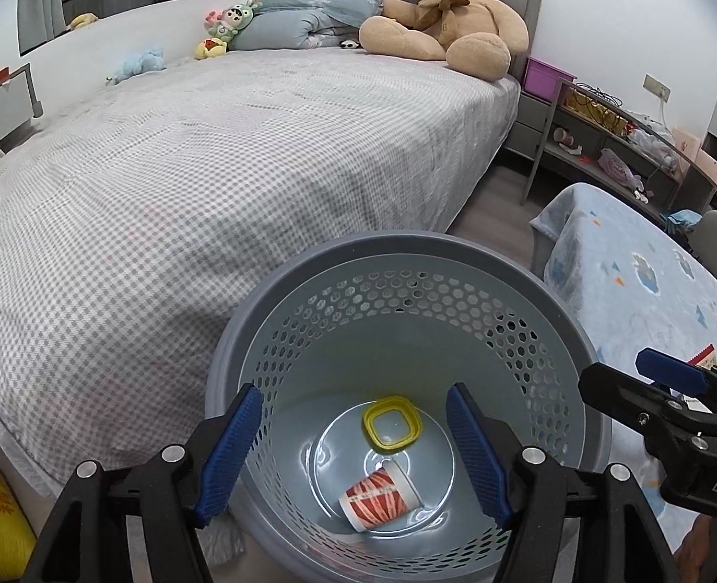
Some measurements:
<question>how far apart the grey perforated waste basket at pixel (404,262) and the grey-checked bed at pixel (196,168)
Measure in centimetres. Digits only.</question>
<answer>20</answer>
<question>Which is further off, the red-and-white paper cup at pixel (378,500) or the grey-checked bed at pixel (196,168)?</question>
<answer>red-and-white paper cup</answer>
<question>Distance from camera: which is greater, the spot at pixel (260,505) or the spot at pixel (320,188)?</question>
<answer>spot at pixel (320,188)</answer>
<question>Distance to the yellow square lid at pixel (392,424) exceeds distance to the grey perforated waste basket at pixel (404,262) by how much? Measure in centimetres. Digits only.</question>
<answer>13</answer>
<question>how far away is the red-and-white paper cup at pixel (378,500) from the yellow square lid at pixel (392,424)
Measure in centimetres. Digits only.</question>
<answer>12</answer>
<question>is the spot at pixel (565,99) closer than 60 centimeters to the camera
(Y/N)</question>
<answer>N</answer>
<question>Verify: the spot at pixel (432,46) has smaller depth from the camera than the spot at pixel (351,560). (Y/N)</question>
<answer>N</answer>
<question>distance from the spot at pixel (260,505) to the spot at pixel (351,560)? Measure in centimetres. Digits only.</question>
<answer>6</answer>
